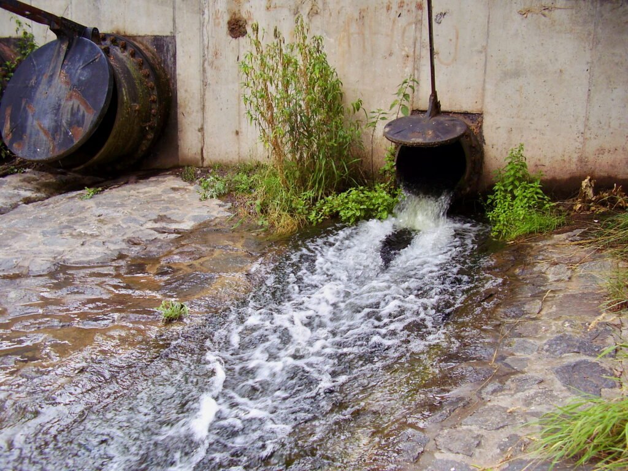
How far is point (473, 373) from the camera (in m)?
3.027
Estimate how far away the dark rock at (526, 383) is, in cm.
282.0
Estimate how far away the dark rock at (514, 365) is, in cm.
304.3
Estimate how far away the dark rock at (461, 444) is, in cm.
244.9
